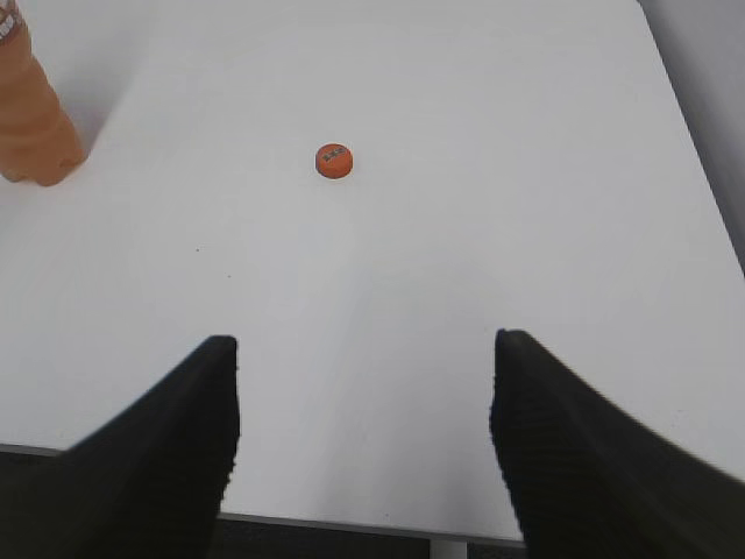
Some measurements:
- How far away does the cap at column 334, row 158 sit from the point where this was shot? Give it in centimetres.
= 45.1
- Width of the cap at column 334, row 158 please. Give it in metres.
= 0.029
